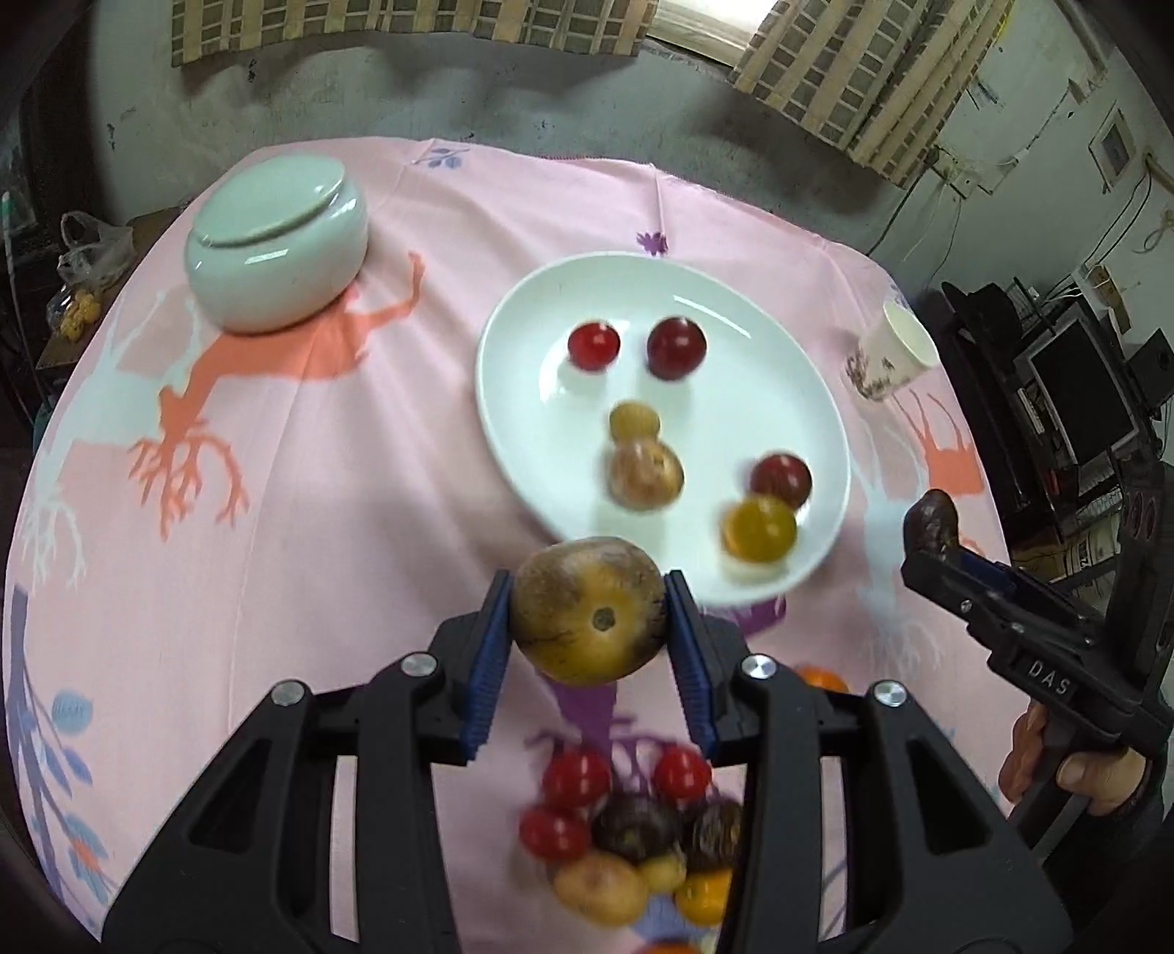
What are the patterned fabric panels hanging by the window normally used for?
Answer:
Covering the window to block light
Quick check: width of the yellow-brown round fruit at pixel (588,610) in millimeters? Roughly is fine.
Answer:
Best guess: 37 mm.
Do you think the yellow-brown round fruit at pixel (588,610) or the white oval plate at pixel (734,308) is closer to the camera?
Answer:
Looks like the yellow-brown round fruit.
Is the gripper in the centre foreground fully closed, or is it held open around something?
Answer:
Partly open, gripping a round object
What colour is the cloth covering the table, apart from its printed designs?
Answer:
Pink
